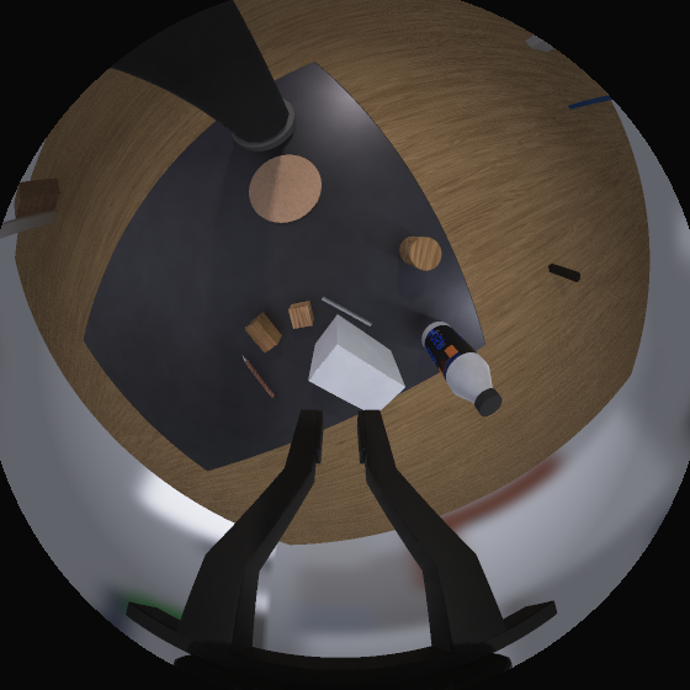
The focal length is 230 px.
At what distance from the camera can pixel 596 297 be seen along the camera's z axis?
1239 millimetres

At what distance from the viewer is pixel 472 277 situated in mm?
1226

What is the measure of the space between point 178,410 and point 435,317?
0.590 m

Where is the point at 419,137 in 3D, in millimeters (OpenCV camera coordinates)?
(415, -1157, 834)

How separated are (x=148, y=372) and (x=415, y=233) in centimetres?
59.6

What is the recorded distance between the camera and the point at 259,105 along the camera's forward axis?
11.6 centimetres

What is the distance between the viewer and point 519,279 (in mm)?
1216

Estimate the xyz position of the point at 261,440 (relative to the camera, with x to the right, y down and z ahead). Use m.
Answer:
(-0.191, 0.219, 0.464)

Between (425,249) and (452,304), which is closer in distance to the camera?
(425,249)

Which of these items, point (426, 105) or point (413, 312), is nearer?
point (413, 312)

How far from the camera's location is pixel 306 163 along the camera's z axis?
226mm

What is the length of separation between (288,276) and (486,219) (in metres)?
1.376

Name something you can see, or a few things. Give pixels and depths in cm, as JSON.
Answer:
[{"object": "pen", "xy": [259, 378], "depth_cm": 37.5}, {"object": "block", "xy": [301, 314], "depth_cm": 30.4}, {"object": "box", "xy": [355, 366], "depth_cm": 25.8}, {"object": "coaster", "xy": [285, 189], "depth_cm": 24.2}, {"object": "bottle", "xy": [461, 367], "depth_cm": 23.8}, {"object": "cylinder", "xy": [420, 253], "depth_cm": 24.3}]

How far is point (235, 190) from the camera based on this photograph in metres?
0.239

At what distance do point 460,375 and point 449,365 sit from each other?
0.025 meters

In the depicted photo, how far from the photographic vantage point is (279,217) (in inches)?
10.24

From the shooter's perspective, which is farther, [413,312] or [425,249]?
[413,312]

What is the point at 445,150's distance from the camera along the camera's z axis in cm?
86.4
